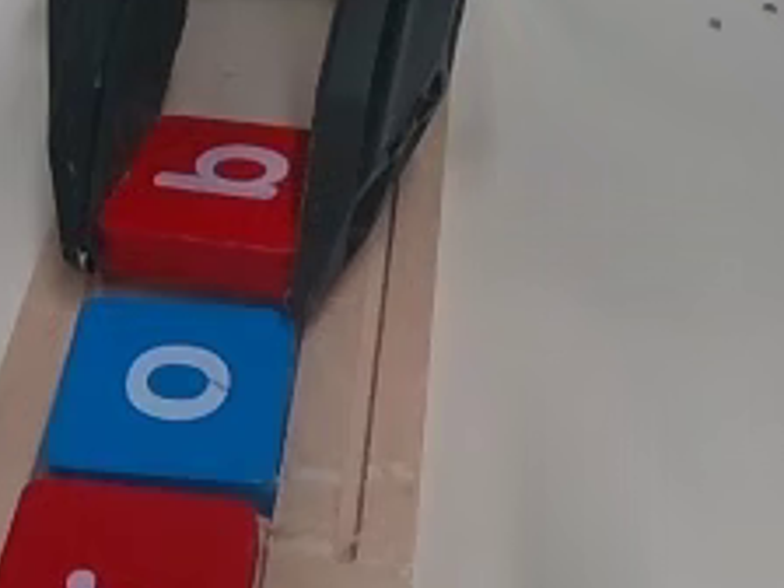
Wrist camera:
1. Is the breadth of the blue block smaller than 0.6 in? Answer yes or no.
No
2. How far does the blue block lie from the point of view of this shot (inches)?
The distance from the camera to the blue block is 7.4 in.
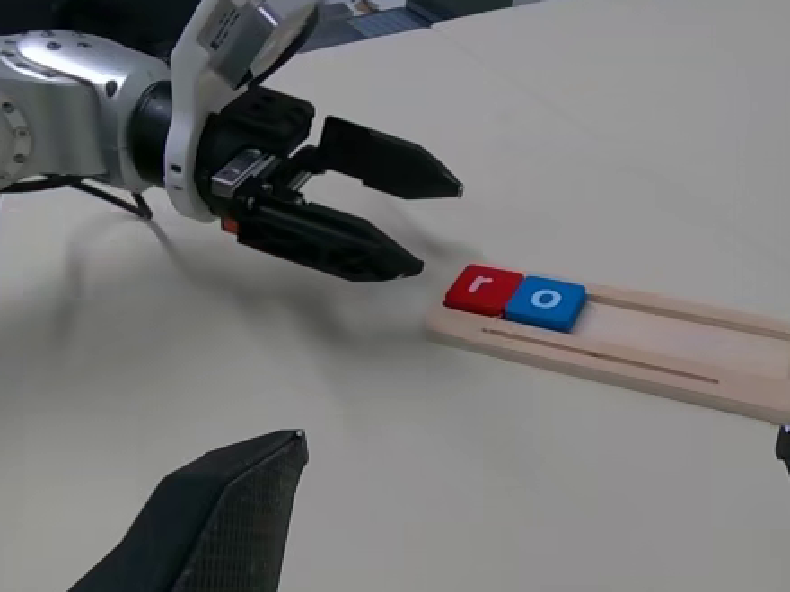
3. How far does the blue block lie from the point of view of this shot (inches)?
The distance from the camera to the blue block is 12.9 in.
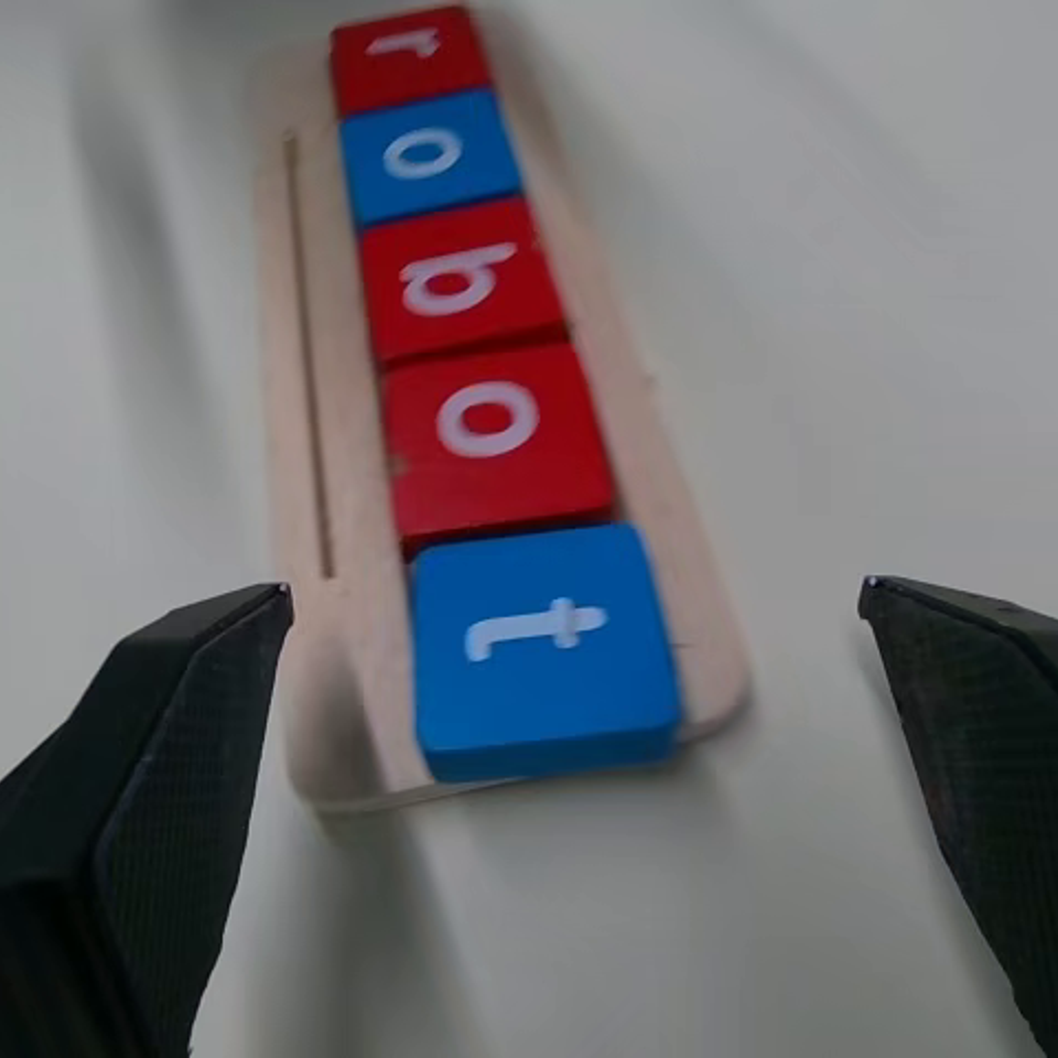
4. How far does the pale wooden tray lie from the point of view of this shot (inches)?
The distance from the camera to the pale wooden tray is 4.8 in.
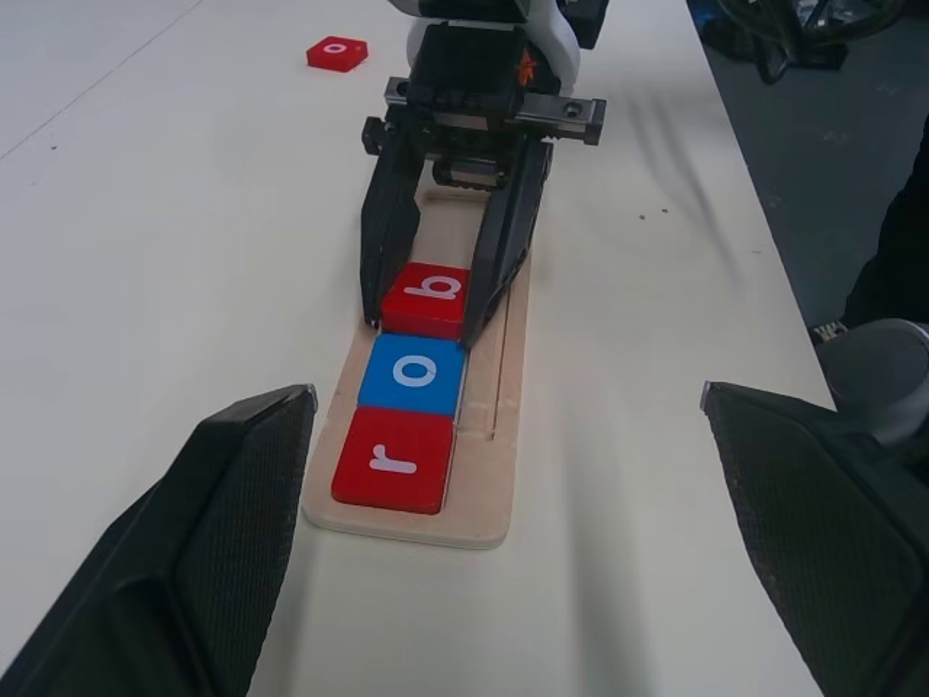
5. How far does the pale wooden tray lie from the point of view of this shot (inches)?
The distance from the camera to the pale wooden tray is 6.3 in.
